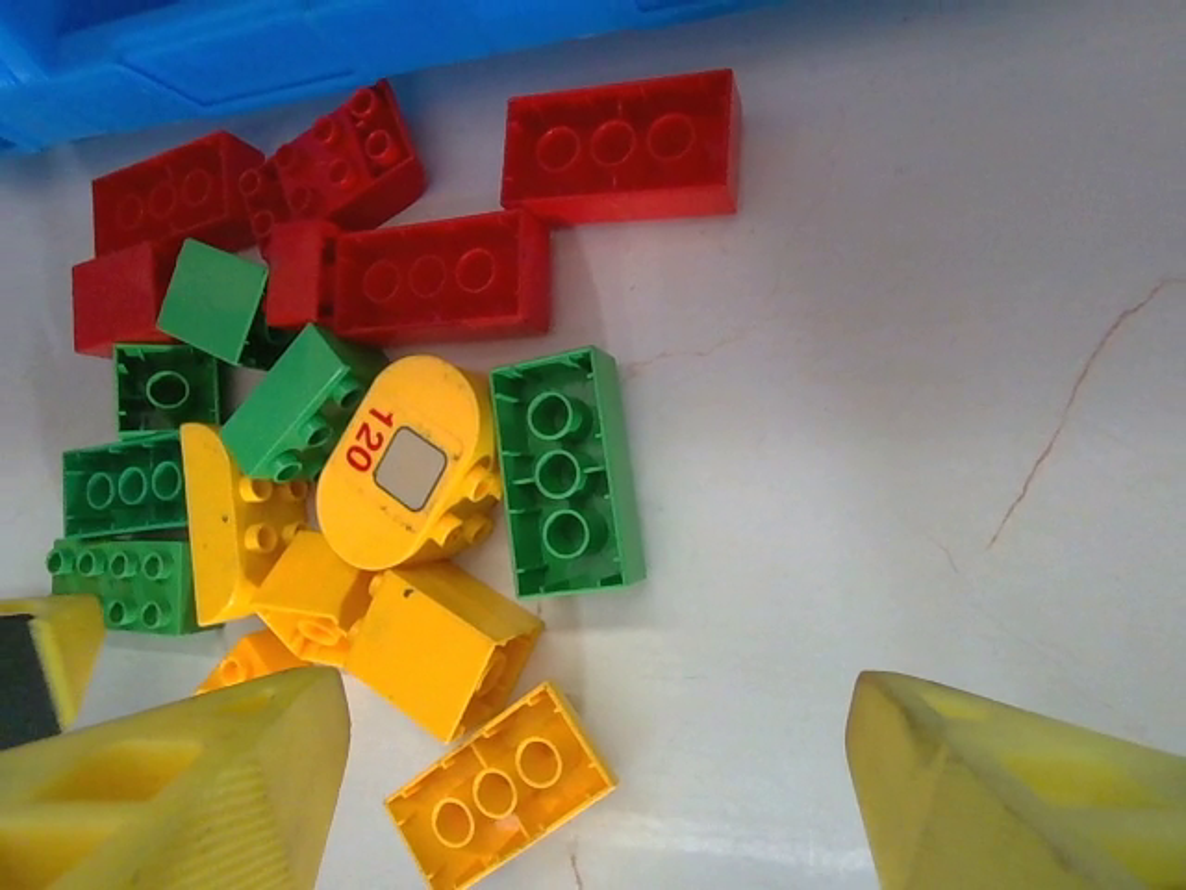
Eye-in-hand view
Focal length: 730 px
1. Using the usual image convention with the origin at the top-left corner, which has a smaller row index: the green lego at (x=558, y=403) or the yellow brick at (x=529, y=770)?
The green lego.
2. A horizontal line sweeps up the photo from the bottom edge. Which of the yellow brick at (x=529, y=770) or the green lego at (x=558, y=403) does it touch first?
The yellow brick.
